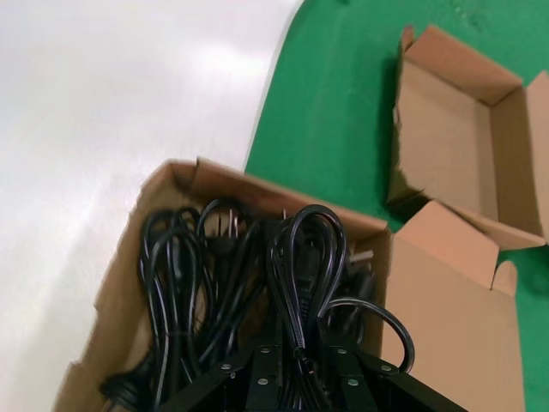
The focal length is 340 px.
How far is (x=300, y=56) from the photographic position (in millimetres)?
408

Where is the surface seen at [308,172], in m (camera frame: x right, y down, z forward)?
(0.034, -0.038, 0.360)

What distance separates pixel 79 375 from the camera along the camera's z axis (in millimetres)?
206

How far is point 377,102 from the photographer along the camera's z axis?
434 mm

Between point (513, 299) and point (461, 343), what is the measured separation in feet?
0.42

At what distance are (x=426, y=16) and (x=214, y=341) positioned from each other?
1.902 feet

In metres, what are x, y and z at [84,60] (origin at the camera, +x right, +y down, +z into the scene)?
(-0.181, -0.139, 0.314)

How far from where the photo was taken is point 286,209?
0.980 ft

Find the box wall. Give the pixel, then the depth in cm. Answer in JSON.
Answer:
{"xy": [175, 184], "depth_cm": 29.2}

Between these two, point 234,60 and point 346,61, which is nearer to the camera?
point 234,60

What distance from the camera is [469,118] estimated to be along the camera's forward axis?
0.49 m

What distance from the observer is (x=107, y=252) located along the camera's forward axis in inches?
10.64

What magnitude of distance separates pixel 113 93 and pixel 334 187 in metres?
0.24

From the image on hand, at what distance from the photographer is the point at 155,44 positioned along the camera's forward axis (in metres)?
0.35

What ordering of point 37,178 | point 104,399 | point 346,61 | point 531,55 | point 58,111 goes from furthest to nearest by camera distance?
point 531,55
point 346,61
point 58,111
point 37,178
point 104,399

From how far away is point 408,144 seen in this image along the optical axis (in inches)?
16.83

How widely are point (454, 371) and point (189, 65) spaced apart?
0.41 m

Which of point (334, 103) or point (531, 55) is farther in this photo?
point (531, 55)
